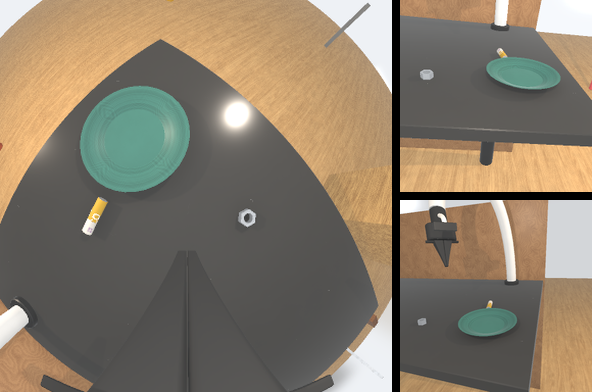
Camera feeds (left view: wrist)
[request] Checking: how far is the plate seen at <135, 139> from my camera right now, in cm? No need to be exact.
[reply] 28
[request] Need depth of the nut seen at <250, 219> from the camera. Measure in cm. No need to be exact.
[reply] 30
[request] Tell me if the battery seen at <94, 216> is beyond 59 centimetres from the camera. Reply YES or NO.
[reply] NO
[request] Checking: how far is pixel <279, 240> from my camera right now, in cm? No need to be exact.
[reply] 31
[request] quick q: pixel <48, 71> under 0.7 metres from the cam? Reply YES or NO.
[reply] NO
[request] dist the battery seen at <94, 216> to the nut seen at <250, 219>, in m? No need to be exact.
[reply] 0.26
